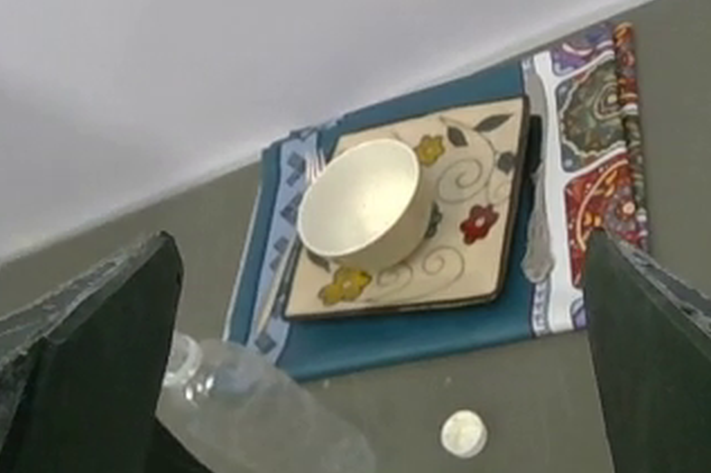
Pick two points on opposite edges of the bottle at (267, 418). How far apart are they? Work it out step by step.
Actual size ~ 6.1 cm
Opposite edges: (241, 463), (291, 380)
Apparent size = sqrt((291 - 241)**2 + (463 - 380)**2) = 97 px
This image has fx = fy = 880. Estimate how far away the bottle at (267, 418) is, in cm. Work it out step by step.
Distance = focal length * actual size / apparent size = 880 * 6.1 / 97 = 55.3 cm
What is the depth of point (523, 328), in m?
0.64
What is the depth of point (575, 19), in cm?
86.3
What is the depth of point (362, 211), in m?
0.76
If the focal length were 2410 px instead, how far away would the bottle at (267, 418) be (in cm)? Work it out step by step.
Distance = focal length * actual size / apparent size = 2410 * 6.1 / 97 = 151.6 cm
